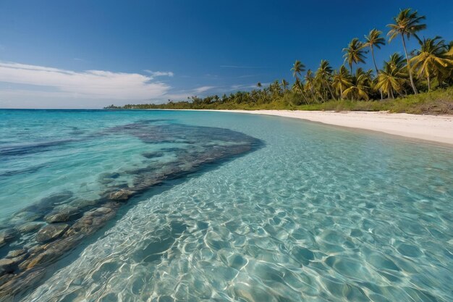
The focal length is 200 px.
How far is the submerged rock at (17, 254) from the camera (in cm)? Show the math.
Edge pixels: (6, 256), (26, 250)
True size: about 36.0 cm
Size in the image = sqrt((26 - 6)^2 + (256 - 250)^2) = 21 px
Depth = focal length * true size / size in the image = 200 * 36.0 / 21 = 342.9 cm
